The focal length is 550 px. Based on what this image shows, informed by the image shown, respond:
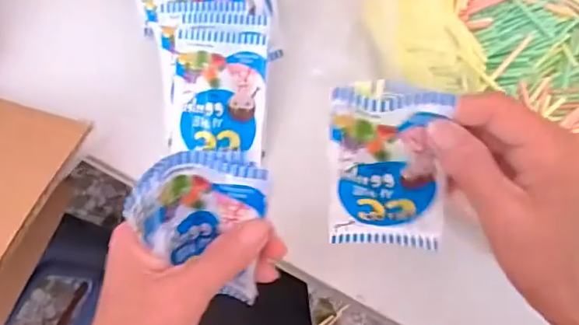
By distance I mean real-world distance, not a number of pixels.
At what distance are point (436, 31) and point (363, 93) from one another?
157 mm

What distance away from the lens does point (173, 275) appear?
0.276m

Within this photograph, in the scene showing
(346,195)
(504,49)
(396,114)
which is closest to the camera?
(396,114)

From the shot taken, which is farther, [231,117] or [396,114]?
[231,117]

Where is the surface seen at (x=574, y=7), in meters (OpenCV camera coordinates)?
(0.212, -0.115, 0.412)

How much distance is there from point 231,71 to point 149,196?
0.513 feet

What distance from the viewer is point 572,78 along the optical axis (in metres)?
0.386

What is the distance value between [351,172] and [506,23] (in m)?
0.190

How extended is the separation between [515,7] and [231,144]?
0.752 ft

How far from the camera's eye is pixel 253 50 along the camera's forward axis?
15.54 inches

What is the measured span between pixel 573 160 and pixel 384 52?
0.192 metres

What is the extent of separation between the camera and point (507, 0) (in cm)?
40.5

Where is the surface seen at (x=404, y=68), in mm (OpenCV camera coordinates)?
(83, -68, 403)

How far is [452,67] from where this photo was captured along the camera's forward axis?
1.283ft

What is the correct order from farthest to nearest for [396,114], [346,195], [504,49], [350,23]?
[350,23] → [504,49] → [346,195] → [396,114]

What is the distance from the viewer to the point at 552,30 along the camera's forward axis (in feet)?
1.302

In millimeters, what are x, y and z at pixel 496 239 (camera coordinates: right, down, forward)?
(98, 37, 263)

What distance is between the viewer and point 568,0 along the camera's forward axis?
1.361ft

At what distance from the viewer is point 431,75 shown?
396mm

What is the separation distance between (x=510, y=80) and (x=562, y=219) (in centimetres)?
15.8

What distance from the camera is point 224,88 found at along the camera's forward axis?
398 millimetres

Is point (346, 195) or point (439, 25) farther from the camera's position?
point (439, 25)

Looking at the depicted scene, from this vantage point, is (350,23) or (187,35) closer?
(187,35)
